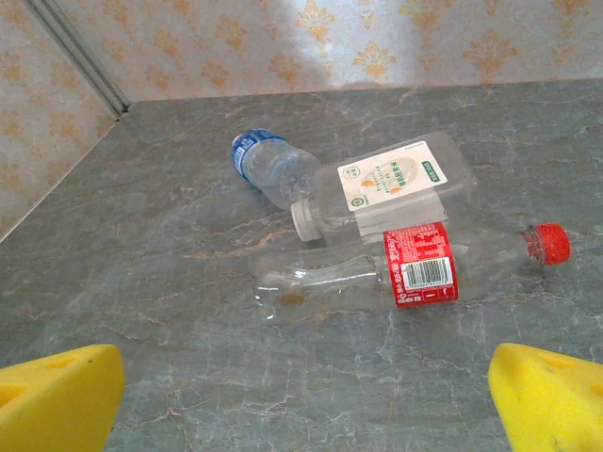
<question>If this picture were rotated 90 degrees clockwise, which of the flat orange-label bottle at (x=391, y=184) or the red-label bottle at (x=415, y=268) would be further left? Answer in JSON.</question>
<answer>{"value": "the red-label bottle"}</answer>
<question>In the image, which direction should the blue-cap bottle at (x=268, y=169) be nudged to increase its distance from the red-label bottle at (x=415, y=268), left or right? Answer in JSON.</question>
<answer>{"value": "left"}</answer>
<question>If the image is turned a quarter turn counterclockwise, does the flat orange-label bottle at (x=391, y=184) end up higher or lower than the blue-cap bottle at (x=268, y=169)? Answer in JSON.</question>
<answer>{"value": "higher"}</answer>
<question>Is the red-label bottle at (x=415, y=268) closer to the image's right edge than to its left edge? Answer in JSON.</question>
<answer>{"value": "yes"}</answer>
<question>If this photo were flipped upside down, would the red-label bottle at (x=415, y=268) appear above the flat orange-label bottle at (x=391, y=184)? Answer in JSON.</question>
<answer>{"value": "yes"}</answer>
